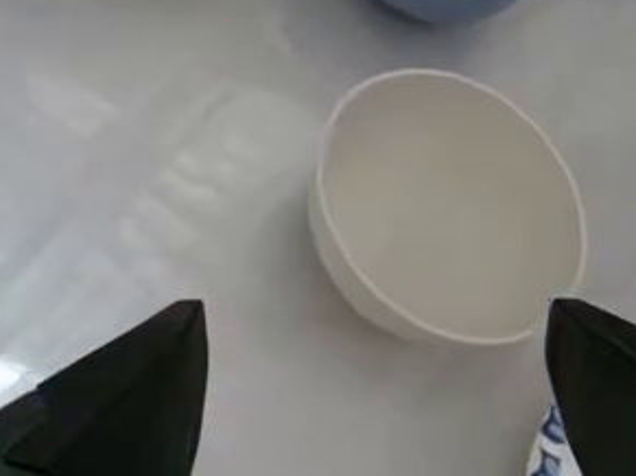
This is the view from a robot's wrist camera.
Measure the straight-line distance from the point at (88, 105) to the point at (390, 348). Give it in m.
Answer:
Around 0.218 metres
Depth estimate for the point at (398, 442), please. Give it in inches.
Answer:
Around 14.8 inches
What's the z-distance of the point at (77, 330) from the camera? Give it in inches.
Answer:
Around 13.6 inches
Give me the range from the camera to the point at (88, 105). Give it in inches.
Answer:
Around 15.6 inches
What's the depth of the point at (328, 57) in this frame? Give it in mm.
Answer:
Around 476 millimetres
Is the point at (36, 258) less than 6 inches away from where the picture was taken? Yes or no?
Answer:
No
